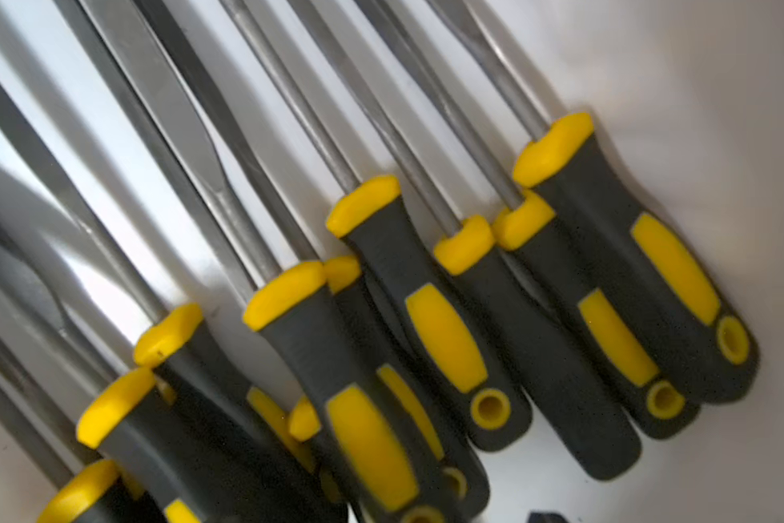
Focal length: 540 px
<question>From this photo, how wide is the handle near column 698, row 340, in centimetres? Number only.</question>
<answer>1.8</answer>
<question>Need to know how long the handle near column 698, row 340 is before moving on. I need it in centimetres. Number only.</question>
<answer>6.4</answer>
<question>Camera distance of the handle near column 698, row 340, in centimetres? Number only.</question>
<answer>10.8</answer>
